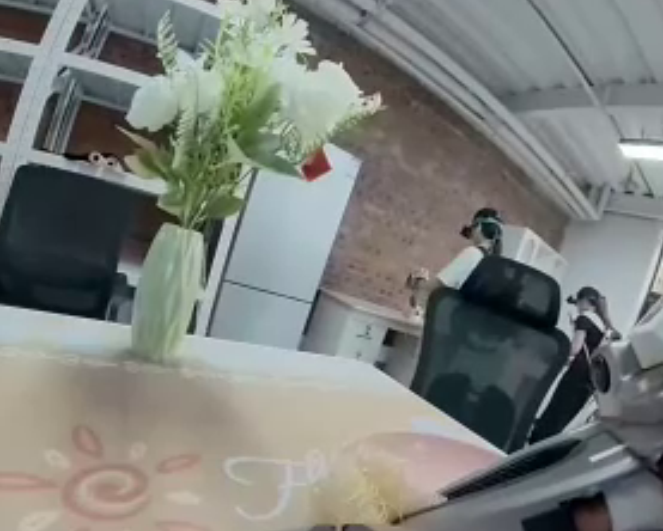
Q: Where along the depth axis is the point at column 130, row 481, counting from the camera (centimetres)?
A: Around 15.0 centimetres
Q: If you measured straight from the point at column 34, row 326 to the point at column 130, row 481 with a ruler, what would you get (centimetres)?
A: Around 22.7 centimetres
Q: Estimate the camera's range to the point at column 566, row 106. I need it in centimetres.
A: Around 254.0 centimetres
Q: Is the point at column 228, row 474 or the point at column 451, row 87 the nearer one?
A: The point at column 228, row 474
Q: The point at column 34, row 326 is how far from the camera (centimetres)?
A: Around 28.3 centimetres
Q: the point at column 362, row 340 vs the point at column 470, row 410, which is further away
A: The point at column 362, row 340
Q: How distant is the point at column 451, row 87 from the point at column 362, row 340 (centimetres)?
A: Around 198.5 centimetres
